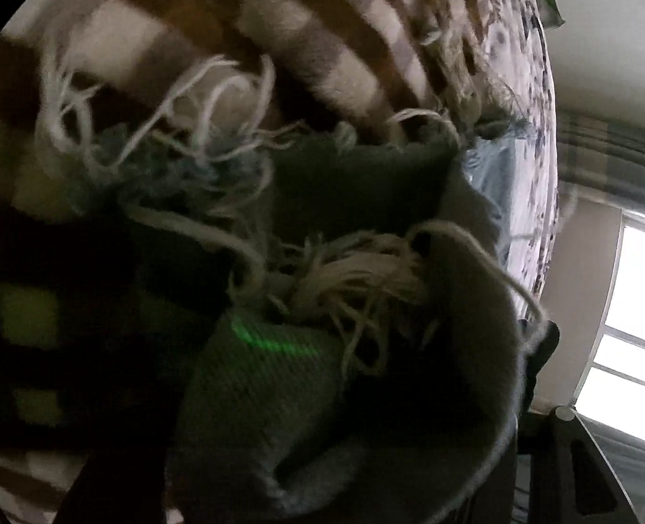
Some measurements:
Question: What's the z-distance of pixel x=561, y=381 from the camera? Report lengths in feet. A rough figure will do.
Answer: about 4 feet

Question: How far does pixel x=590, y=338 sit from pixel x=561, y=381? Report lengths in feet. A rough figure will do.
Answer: about 1 foot

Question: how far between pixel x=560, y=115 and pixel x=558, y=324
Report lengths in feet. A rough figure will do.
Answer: about 5 feet

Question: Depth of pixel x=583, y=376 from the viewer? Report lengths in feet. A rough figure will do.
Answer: about 4 feet

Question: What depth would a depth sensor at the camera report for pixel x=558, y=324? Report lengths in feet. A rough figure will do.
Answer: about 5 feet

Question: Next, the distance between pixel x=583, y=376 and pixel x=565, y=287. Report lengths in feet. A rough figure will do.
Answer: about 2 feet

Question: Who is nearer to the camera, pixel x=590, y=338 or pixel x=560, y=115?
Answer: pixel x=590, y=338

